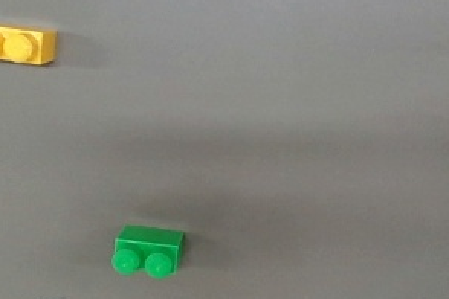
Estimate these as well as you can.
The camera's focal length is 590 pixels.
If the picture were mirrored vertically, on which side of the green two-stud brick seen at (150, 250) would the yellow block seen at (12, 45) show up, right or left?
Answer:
left
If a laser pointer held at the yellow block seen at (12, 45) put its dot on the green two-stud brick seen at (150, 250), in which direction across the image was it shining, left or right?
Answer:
right
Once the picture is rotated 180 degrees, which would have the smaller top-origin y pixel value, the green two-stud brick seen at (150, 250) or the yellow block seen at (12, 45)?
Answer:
the green two-stud brick
